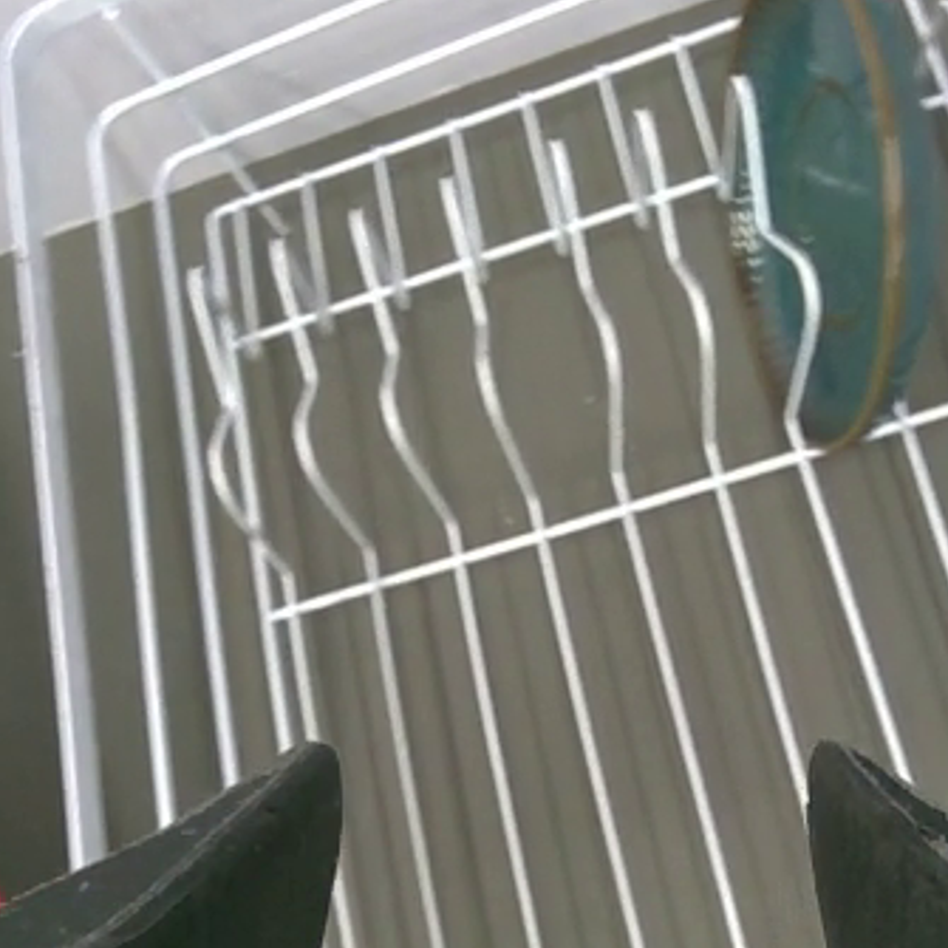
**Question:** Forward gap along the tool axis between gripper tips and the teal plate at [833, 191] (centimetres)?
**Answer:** About 21.4 centimeters along the axis.

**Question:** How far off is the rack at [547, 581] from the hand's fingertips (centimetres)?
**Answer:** 23.0 centimeters, roughly.

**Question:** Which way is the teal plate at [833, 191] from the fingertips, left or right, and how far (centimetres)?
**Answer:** 7.1 centimeters right to line up with the teal plate at [833, 191].

